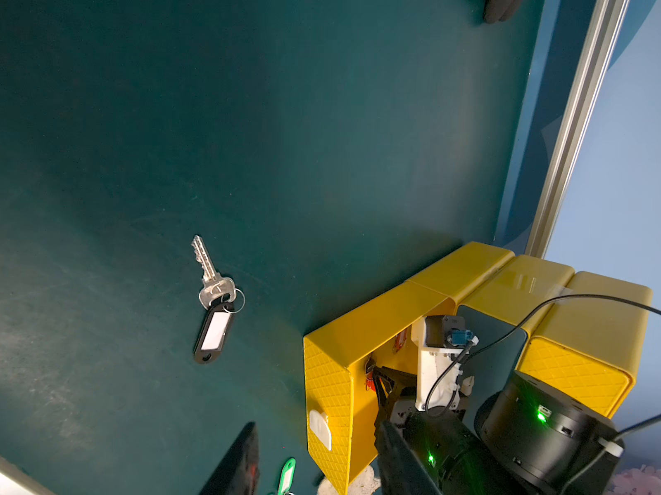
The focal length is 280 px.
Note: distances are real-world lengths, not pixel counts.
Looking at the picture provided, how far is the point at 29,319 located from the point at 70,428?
0.237ft

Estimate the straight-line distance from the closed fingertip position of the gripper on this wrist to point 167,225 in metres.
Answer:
0.133

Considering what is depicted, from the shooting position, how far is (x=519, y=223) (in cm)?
55.3

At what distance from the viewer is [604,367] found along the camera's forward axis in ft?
0.809

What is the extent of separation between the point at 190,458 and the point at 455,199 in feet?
1.379

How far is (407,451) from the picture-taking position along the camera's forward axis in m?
0.075

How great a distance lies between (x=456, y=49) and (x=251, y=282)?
0.310 metres

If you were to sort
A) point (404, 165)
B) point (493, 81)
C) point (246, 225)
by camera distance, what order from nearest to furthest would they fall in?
point (246, 225) → point (404, 165) → point (493, 81)

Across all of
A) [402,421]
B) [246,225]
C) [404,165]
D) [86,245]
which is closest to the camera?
[86,245]

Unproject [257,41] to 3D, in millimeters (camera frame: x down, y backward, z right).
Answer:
(-113, -168, -43)

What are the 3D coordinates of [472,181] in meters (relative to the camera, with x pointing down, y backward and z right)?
(-0.092, -0.435, 0.216)

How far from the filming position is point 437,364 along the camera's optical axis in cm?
26.1

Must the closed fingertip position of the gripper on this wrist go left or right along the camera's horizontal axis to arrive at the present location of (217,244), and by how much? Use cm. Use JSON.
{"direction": "left", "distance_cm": 7.3}

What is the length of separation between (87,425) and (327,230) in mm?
208

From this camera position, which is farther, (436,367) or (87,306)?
(436,367)

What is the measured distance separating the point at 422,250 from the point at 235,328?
0.895 ft

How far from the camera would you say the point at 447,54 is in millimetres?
300

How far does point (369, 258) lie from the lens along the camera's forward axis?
310mm

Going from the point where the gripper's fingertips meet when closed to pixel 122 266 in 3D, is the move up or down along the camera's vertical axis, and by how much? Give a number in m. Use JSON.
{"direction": "up", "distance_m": 0.045}

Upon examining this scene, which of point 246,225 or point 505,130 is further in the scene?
point 505,130

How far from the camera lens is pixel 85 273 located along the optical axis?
0.139 metres

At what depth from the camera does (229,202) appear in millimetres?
182

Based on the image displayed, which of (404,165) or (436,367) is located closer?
(436,367)

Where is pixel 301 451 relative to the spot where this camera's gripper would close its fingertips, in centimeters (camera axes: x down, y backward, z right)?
(17.9, -23.5, -3.2)

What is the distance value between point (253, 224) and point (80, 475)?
18.7 centimetres

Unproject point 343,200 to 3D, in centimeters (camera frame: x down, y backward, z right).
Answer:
(-3.9, -25.6, 1.1)

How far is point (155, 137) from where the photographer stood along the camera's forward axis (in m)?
0.146
